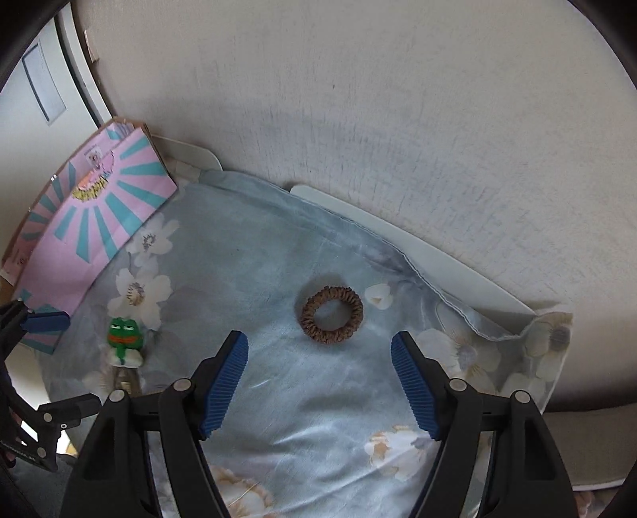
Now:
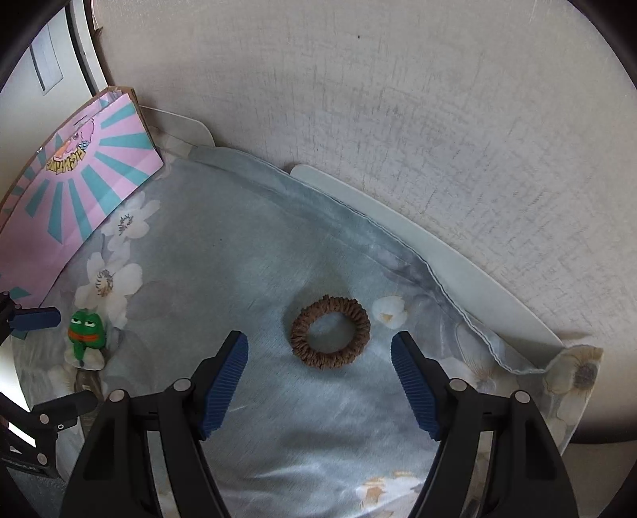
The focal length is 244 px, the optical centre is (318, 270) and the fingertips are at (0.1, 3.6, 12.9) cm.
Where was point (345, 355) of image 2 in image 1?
[344, 330]
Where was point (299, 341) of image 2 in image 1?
[308, 323]
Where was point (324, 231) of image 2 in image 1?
[321, 237]
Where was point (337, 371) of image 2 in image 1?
[340, 344]
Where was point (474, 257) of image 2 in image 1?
[443, 246]
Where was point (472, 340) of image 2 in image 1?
[450, 314]
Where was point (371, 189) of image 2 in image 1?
[355, 199]
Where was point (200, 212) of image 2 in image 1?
[216, 228]
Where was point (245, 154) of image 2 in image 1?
[250, 176]
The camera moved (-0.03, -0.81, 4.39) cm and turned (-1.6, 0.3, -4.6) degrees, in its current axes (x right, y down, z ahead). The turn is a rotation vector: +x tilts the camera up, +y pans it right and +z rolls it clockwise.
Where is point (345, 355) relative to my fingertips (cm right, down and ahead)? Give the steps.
Match in image 1: (344, 330)
Lens distortion: too large to triangulate
Depth by eye ~ 13.5 cm
Right of the camera ~ 1.5 cm
Down from the camera ~ 4.9 cm
Offset = (right, down, depth) - fingertips = (1.5, 4.9, 13.5) - (0.1, 3.6, 12.9) = (1.4, 1.3, 0.6) cm
Would closing now pinch that exact spot? maybe
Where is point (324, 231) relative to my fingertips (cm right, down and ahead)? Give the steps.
Match in image 1: (321, 237)
Lens distortion: small
Corrected for the turn = (321, 237) rotated by (1.6, -0.3, 4.6) degrees = (323, 230)
Shift in x = 323 - 324 = -1 px, too small to triangulate
Depth by eye ~ 17.7 cm
Right of the camera = (x - centre x) * depth / focal length = (324 - 318) * 17.7 / 244 = 0.4 cm
Down from the camera = (y - centre y) * depth / focal length = (231 - 270) * 17.7 / 244 = -2.8 cm
Offset = (right, down, depth) - fingertips = (0.4, -2.8, 17.7) - (0.1, 3.6, 12.9) = (0.3, -6.4, 4.8) cm
Would closing now pinch that exact spot? no
